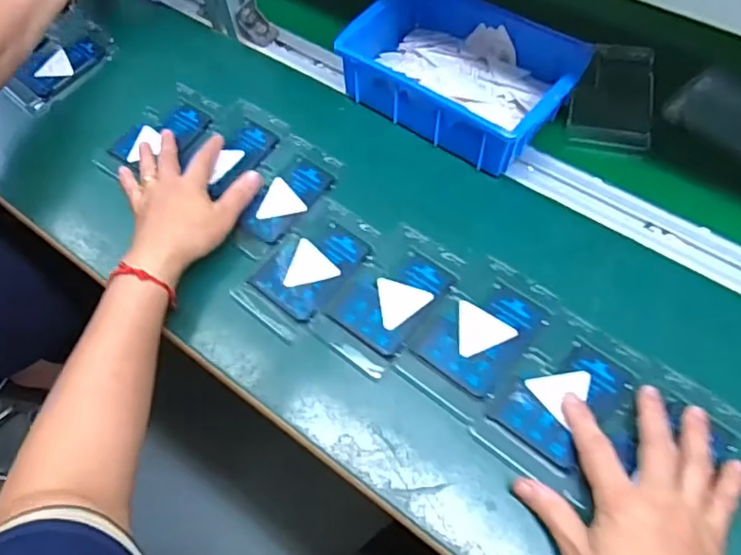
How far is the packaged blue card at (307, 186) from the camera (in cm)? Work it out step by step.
Opposite edges: (316, 148), (245, 251)
Actual span ~ 11.6 cm
Apparent span = sqrt((316 - 245)**2 + (251 - 148)**2) = 125 px
Focal length ~ 600 px
Depth = focal length * actual span / apparent span = 600 * 11.6 / 125 = 55.7 cm
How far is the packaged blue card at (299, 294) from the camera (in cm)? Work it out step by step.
Opposite edges: (353, 216), (277, 309)
Actual span ~ 10.4 cm
Apparent span = sqrt((353 - 277)**2 + (309 - 216)**2) = 120 px
Depth = focal length * actual span / apparent span = 600 * 10.4 / 120 = 52.0 cm
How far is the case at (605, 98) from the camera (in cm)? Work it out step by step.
Opposite edges: (610, 44), (610, 148)
Actual span ~ 9.9 cm
Apparent span = 148 - 44 = 104 px
Depth = focal length * actual span / apparent span = 600 * 9.9 / 104 = 57.1 cm
